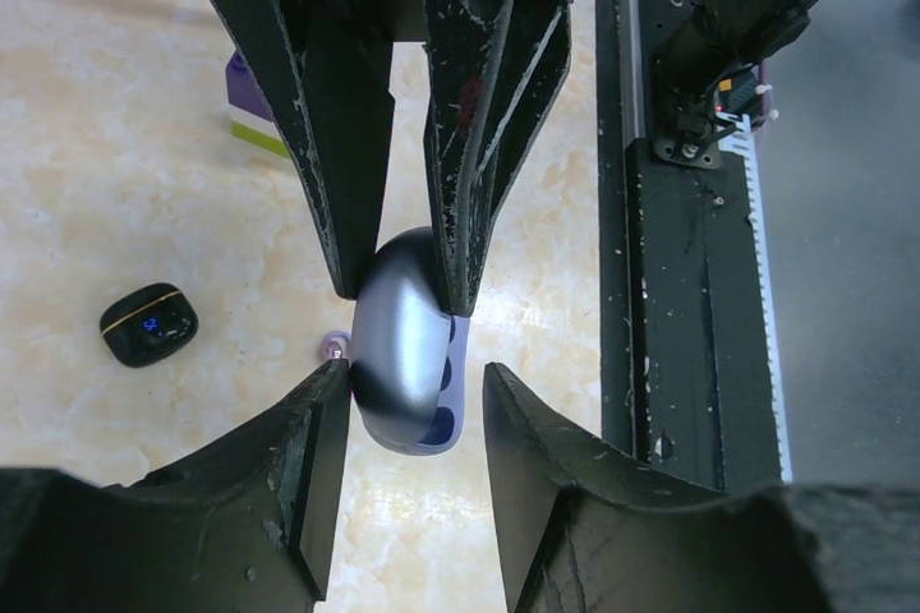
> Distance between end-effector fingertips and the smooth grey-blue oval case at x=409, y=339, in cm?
1.5 centimeters.
